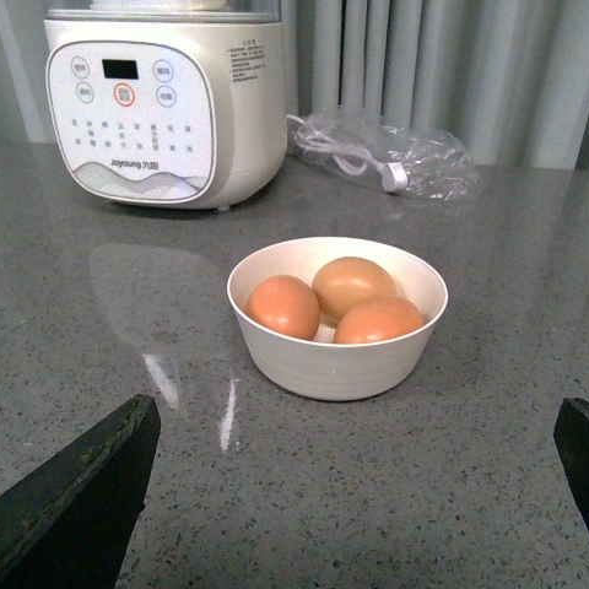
What forward advance puts the fingertips level with the smooth orange-brown egg seen at [347, 281]? Roughly is fine. -> 17 cm
From the wrist camera, does the smooth orange-brown egg seen at [347, 281] show up left or right of the gripper? -> right
how far do I still have to push forward to be even with the white bowl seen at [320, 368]
Roughly is fine. -> 11 cm
